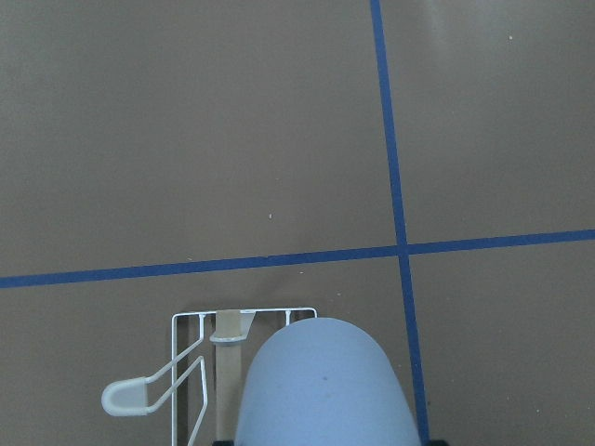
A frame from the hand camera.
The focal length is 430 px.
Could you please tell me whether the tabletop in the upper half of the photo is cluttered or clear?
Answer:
It is clear.
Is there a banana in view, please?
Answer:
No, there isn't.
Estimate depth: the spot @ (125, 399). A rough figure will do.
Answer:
24 centimetres
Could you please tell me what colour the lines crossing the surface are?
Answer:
The lines are dark blue.
